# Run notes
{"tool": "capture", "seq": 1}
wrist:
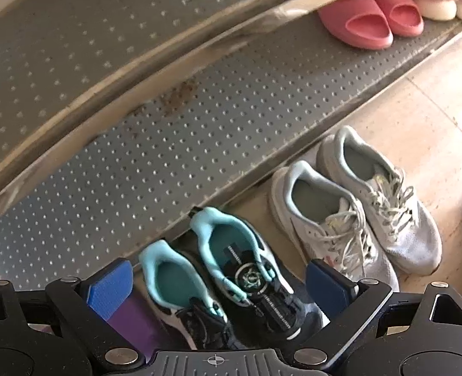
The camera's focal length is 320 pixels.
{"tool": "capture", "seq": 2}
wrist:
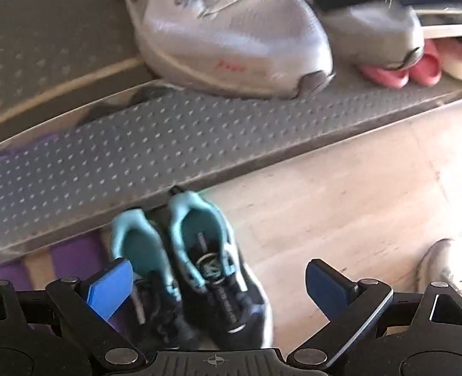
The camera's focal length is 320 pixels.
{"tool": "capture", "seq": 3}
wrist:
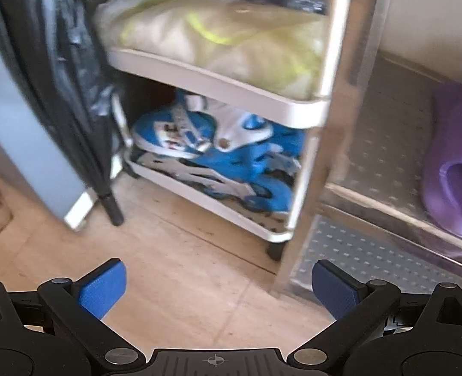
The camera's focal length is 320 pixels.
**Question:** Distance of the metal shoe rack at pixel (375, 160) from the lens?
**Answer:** approx. 30.1 cm

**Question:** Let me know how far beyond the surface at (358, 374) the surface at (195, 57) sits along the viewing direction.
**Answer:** approx. 27.3 cm

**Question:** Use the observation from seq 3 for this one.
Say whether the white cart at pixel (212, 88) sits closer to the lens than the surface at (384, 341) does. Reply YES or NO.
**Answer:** NO

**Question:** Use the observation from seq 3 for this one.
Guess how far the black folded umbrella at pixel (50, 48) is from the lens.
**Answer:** approx. 29.5 cm

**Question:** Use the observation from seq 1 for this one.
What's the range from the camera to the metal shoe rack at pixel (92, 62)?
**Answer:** approx. 20.8 cm

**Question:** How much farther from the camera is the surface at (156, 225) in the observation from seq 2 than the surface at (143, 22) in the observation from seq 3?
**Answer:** 7.7 cm

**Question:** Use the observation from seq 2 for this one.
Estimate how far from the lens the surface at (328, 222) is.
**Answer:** approx. 49.2 cm

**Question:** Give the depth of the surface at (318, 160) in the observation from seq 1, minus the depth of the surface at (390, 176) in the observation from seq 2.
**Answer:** -8.1 cm

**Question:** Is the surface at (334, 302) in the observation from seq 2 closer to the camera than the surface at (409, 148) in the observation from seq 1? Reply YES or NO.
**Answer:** YES

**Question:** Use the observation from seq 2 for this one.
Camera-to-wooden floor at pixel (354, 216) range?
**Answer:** approx. 49.8 cm

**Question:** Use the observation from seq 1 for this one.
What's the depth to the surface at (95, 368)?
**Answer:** approx. 6.0 cm

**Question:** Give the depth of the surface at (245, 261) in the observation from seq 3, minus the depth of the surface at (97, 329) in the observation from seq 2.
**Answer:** 51.2 cm

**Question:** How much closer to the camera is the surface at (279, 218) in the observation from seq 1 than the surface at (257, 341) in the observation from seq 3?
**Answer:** 7.3 cm

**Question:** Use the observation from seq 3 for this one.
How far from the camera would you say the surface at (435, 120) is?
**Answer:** approx. 33.7 cm

